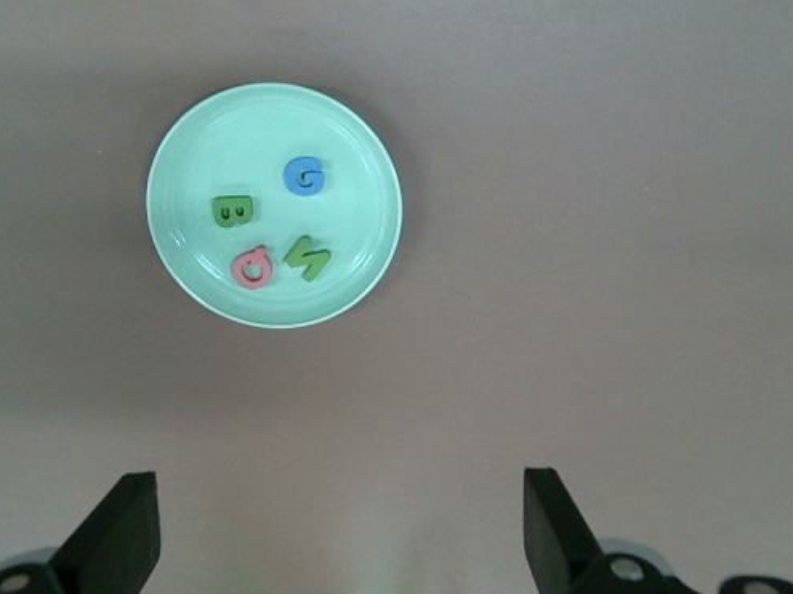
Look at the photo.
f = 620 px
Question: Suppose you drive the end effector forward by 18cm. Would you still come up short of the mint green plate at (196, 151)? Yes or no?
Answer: yes

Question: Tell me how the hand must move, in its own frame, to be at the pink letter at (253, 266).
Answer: left by 9.2cm, then up by 0.9cm, then forward by 35.8cm

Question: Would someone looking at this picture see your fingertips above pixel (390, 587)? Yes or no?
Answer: yes

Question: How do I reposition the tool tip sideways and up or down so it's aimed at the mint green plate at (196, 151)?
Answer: left by 13.2cm, then up by 10.3cm

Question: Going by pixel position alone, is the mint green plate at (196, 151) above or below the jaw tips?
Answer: above

